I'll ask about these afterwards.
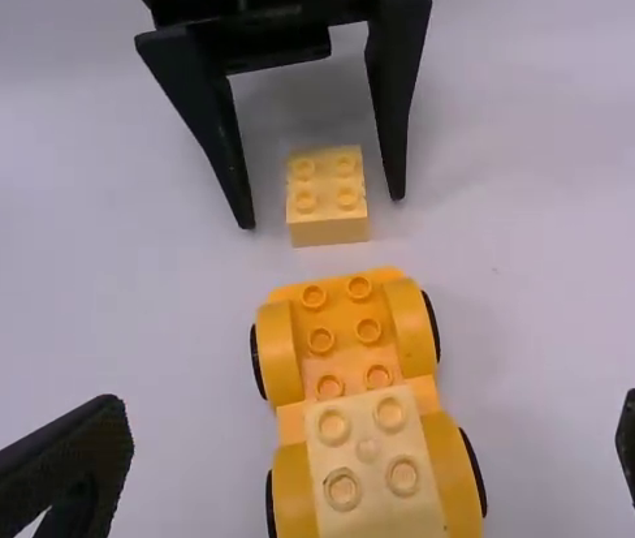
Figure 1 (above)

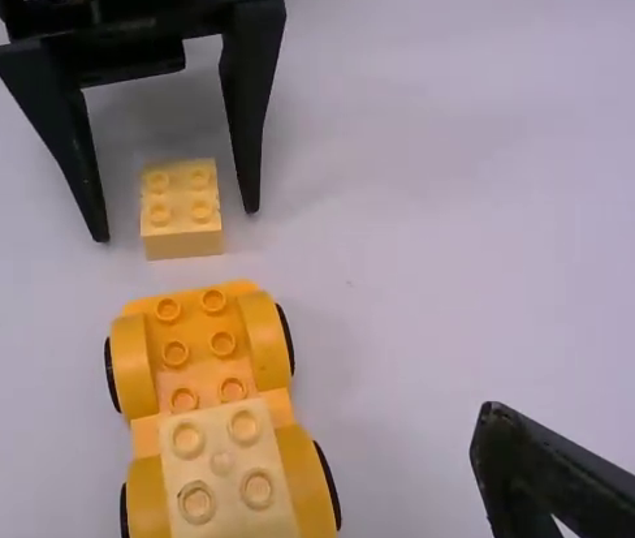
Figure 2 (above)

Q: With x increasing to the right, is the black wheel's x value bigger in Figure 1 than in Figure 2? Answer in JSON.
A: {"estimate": "yes"}
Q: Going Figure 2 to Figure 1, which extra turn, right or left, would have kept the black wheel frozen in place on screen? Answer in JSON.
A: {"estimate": "right"}
